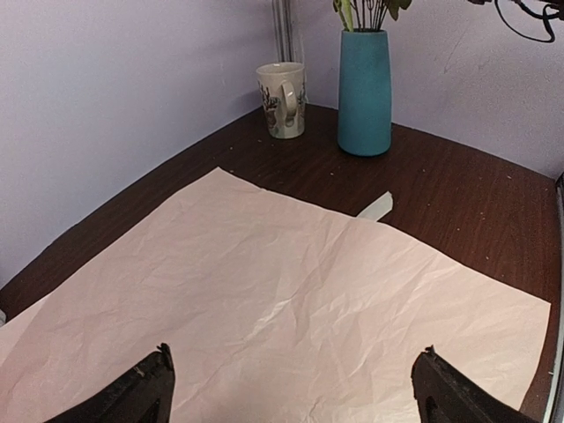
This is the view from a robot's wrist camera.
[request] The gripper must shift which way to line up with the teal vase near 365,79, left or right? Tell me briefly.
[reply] Going by the photo, right.
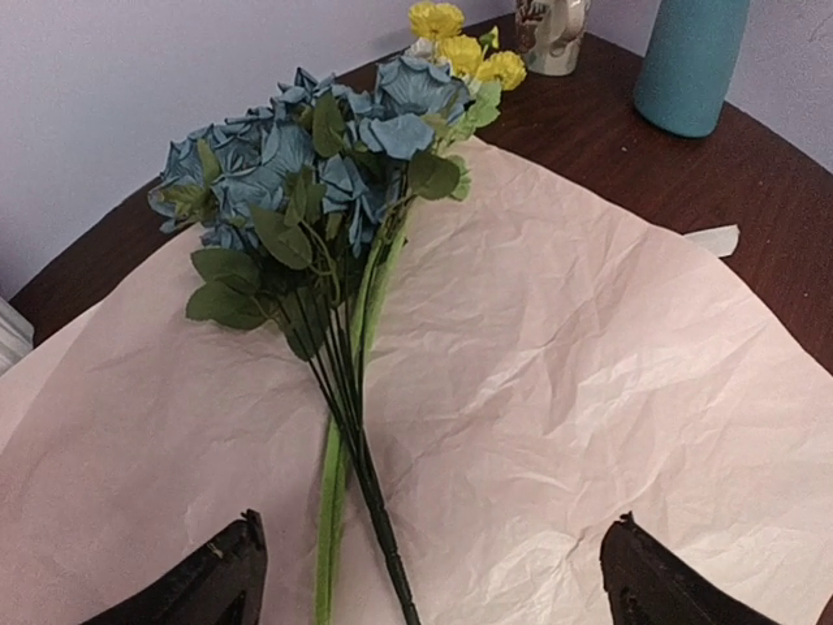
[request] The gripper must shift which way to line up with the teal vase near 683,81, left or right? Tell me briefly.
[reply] Going by the photo, right.
